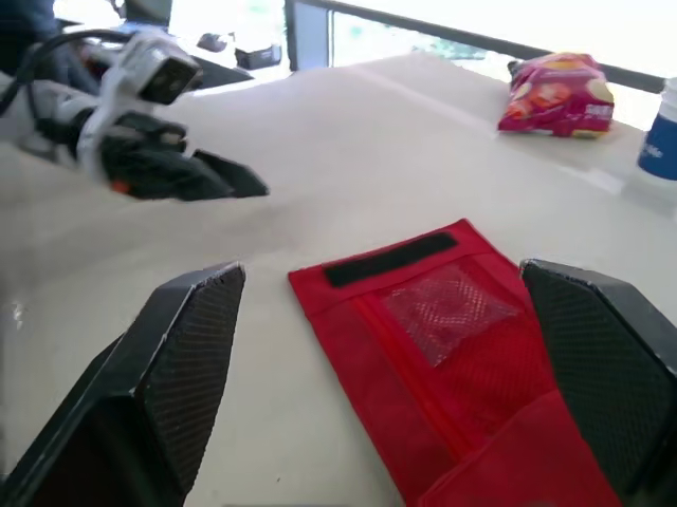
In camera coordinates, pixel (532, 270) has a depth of 3.8 inches.
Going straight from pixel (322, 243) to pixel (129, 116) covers 7.3 inches.
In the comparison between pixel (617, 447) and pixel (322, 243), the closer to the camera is pixel (617, 447).
